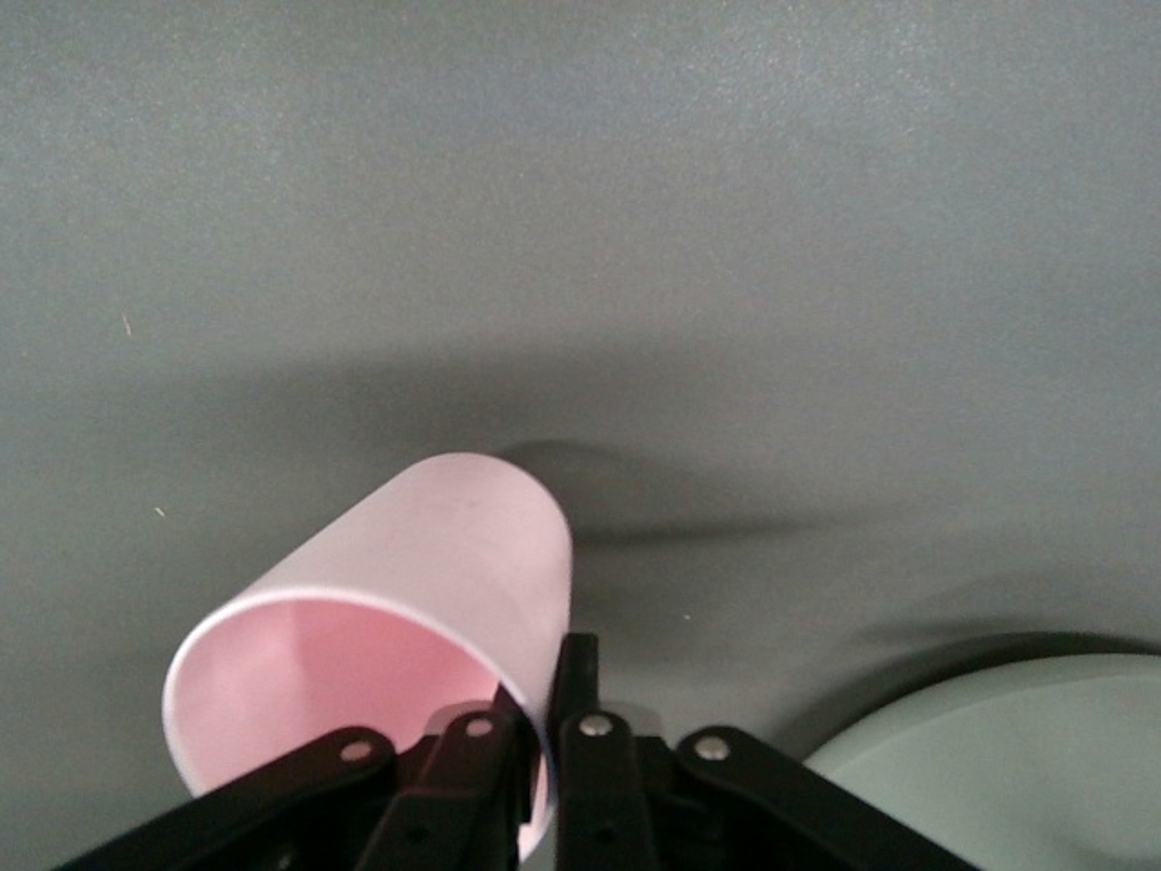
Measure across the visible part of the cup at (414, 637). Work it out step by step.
Real size ≈ 6.6 cm
Opposite edges: (227, 603), (554, 664)
Size in the image = √((554 - 227)² + (664 - 603)²) = 333 px
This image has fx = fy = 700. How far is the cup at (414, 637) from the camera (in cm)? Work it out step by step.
Depth = focal length · real size / size in the image = 700 · 6.6 / 333 = 13.9 cm
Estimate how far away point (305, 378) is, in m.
0.215
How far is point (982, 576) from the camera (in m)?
0.220
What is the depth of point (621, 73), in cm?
18.5
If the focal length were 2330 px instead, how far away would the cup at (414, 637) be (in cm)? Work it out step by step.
Depth = focal length · real size / size in the image = 2330 · 6.6 / 333 = 46.2 cm
